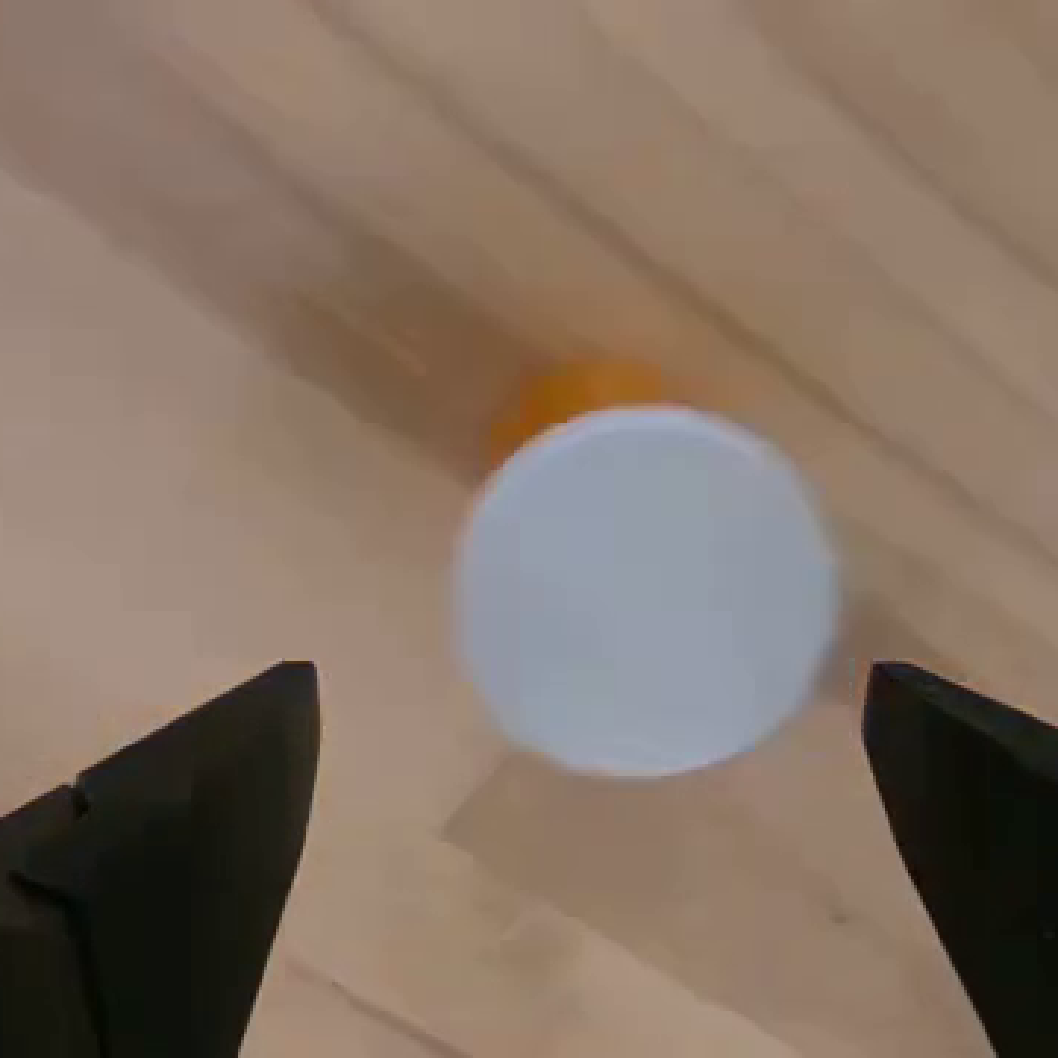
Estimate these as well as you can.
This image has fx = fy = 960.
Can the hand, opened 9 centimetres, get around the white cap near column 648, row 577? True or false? true
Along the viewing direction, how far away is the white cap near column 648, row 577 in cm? 11.0
